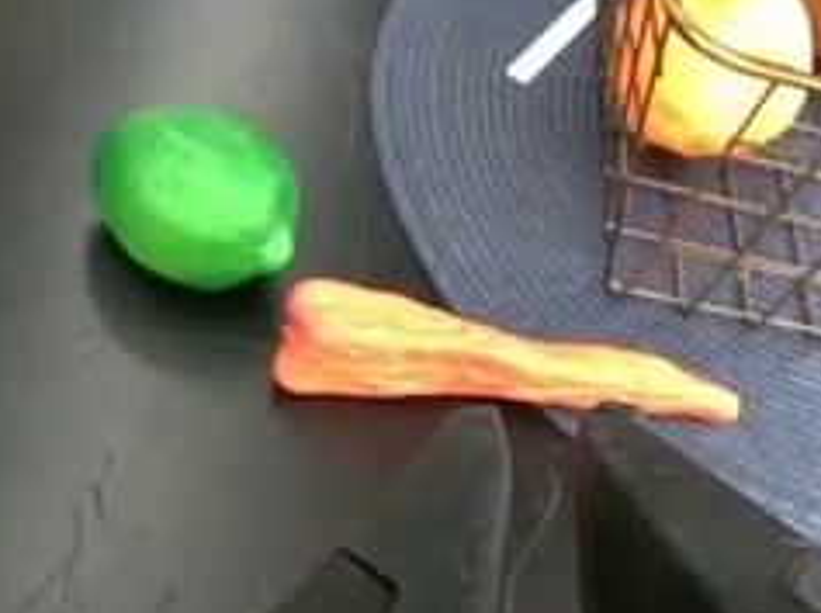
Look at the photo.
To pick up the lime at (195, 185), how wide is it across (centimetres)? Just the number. 5.8
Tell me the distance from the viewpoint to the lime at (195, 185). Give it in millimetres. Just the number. 316
